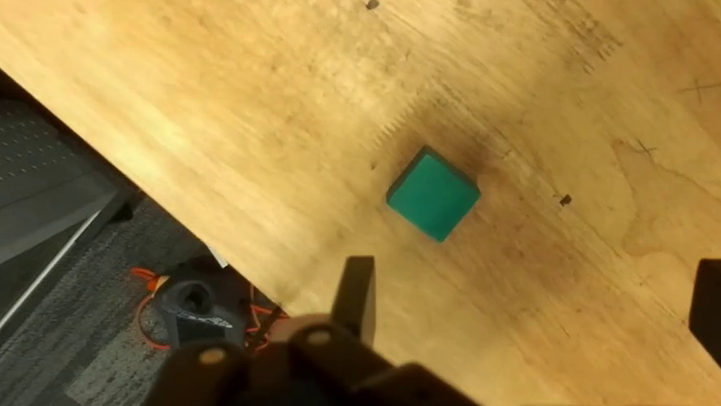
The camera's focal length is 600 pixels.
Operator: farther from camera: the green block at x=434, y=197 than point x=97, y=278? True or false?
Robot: false
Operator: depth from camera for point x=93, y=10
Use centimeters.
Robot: Somewhere near 29.9 centimeters.
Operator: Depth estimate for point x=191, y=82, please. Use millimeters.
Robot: Around 303 millimeters.
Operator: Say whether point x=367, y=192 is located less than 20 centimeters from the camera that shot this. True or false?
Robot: false
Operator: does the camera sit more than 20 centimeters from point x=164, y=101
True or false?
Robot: true
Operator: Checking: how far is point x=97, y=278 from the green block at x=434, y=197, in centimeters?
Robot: Just about 118.0 centimeters.
